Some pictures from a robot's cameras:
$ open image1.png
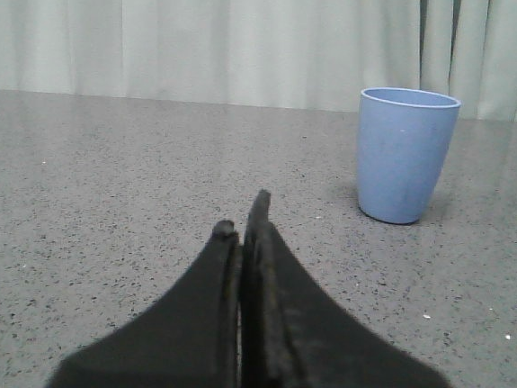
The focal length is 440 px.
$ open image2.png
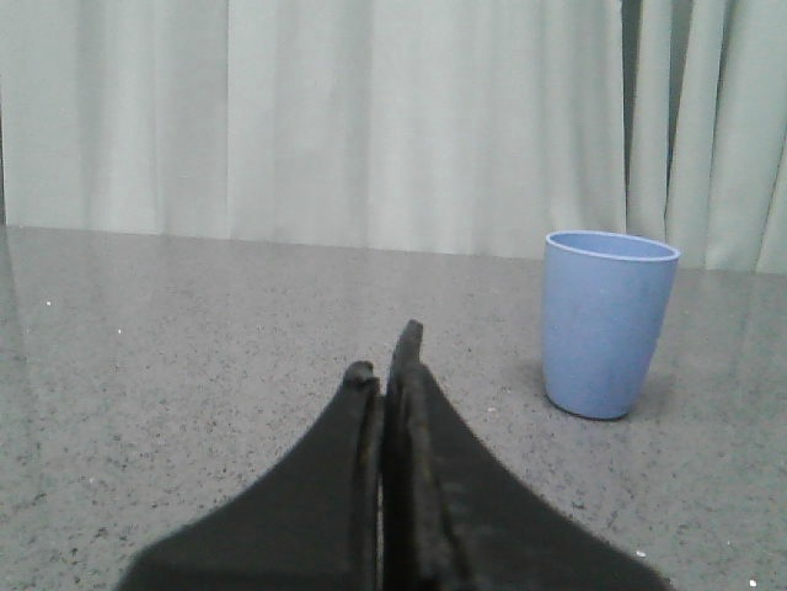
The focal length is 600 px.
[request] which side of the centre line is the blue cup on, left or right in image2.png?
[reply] Right.
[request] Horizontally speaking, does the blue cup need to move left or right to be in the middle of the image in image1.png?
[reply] Left.
